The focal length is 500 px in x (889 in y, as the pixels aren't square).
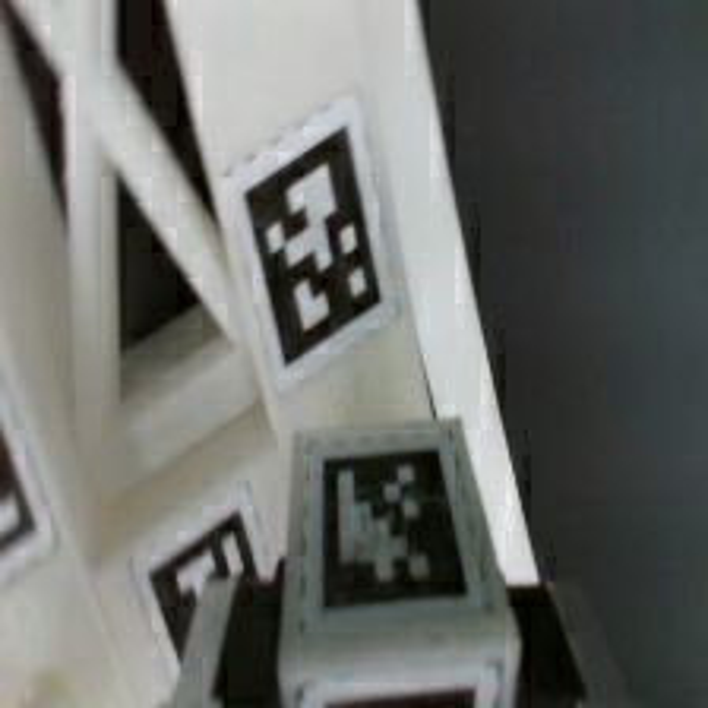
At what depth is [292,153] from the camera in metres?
0.122

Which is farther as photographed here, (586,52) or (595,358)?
(595,358)

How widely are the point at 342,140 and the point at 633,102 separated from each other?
0.432 ft

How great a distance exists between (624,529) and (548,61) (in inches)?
4.90

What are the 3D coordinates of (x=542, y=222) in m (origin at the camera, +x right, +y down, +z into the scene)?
(0.072, -0.028, 0.198)

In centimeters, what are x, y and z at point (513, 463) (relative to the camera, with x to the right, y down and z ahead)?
(6.7, 2.8, 21.6)

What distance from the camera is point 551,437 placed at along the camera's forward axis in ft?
0.707

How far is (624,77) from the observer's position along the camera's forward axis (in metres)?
0.190

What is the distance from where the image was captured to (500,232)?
0.645 feet

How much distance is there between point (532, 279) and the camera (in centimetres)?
20.1

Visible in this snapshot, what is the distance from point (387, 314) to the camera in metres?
0.131

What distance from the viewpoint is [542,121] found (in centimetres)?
19.0

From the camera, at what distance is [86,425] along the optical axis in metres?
0.126

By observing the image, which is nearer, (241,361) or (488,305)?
(241,361)

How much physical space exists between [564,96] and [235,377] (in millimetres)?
137

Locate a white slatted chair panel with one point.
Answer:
[191, 286]

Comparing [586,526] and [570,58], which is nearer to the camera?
[570,58]

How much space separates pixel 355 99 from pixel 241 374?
0.164 ft
